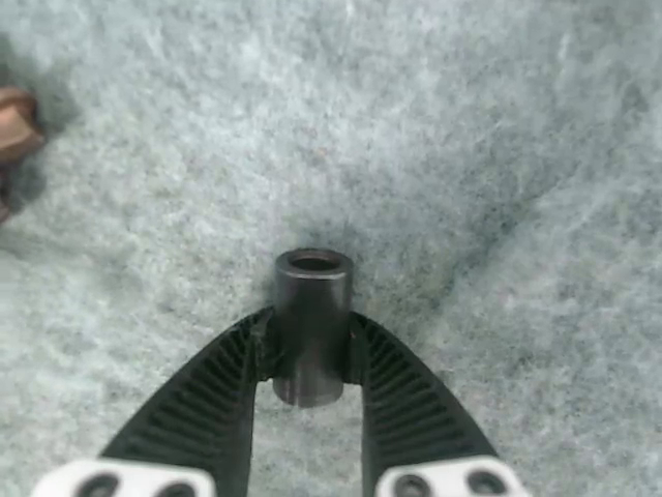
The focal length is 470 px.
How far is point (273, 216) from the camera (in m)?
0.113
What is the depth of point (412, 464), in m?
0.078
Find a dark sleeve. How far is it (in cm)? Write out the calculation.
Location: (313, 305)
Edges: (311, 406), (313, 249)
Apparent size = √((313 − 311)² + (406 − 249)²) = 157 px
Real size ≈ 3.7 cm
Depth = focal length × real size / apparent size = 470 × 3.7 / 157 = 11.1 cm
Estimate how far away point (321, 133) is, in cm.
10.7
